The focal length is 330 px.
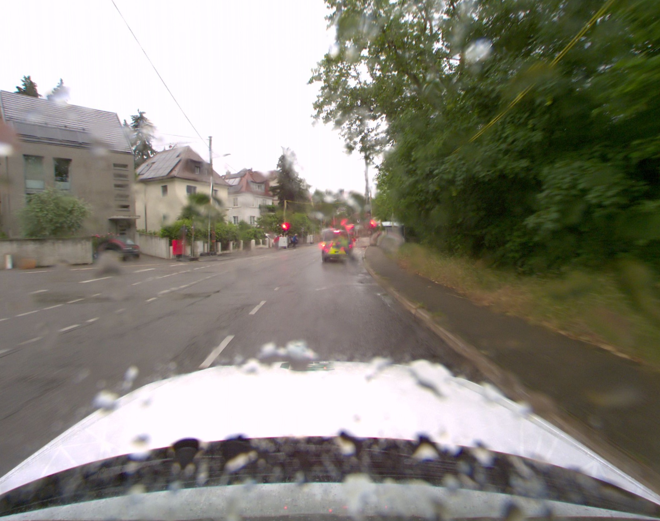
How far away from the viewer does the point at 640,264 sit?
5630 mm

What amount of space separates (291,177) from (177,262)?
4576cm

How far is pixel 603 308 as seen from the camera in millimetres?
4803

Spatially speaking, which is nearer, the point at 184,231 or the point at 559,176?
the point at 559,176

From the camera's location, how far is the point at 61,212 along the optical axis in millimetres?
18318

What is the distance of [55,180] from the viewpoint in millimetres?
21887

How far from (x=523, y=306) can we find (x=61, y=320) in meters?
8.54

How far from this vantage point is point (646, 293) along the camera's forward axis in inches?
194

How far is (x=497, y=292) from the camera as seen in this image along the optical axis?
6.85 metres

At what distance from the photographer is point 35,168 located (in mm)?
21186

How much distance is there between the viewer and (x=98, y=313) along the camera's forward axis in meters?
6.61

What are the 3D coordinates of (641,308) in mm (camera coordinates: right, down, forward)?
(3775, 557, 4412)

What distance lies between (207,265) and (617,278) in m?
16.0

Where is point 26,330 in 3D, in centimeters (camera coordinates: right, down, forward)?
(-529, 121, 536)

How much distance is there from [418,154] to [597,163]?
3.94 metres

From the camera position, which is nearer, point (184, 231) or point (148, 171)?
point (184, 231)

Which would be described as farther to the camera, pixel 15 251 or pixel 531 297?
pixel 15 251

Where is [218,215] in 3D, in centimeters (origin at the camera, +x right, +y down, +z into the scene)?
(-1172, -471, 3304)

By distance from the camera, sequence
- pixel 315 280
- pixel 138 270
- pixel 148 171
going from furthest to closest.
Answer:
pixel 148 171, pixel 138 270, pixel 315 280

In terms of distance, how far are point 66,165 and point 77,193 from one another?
12.6 ft

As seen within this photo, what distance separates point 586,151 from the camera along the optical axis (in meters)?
6.72

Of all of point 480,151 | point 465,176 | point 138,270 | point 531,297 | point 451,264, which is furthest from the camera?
point 138,270

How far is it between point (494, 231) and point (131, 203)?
26.8 metres
